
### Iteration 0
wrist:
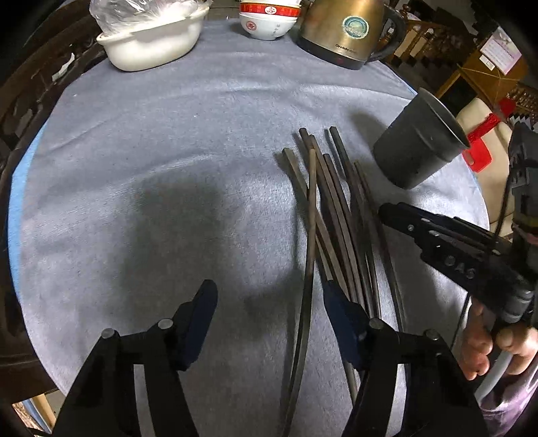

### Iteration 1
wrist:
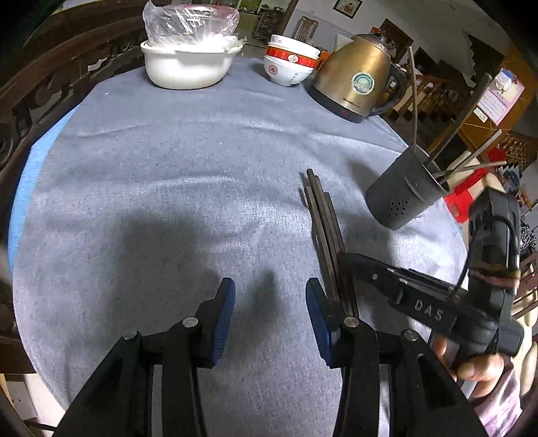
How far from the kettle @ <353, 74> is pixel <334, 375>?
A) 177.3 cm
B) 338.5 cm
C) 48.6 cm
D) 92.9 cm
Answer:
C
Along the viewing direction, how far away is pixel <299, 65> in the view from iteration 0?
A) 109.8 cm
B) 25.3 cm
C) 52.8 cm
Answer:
B
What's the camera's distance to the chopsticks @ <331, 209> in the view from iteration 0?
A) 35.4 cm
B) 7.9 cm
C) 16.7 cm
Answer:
C
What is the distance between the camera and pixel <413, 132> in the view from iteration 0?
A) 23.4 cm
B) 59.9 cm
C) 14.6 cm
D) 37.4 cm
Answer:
C
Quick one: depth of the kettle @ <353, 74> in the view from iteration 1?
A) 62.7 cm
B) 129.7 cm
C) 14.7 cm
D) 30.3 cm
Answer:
D
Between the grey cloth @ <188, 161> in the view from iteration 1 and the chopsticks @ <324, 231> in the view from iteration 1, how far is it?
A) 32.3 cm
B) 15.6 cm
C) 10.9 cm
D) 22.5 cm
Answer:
B
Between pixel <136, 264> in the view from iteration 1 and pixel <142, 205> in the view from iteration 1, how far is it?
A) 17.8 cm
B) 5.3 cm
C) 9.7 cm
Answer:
B
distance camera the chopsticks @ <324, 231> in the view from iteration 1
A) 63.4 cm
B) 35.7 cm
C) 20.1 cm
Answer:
C
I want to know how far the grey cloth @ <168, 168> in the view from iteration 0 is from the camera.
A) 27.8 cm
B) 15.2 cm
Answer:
B
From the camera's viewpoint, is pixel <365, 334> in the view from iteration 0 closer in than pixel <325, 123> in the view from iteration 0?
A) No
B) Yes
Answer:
B
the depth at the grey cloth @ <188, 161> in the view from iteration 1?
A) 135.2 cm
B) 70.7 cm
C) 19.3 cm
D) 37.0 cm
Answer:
C
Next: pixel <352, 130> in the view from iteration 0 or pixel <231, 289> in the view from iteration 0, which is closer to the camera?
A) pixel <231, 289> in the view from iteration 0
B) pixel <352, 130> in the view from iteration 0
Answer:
A
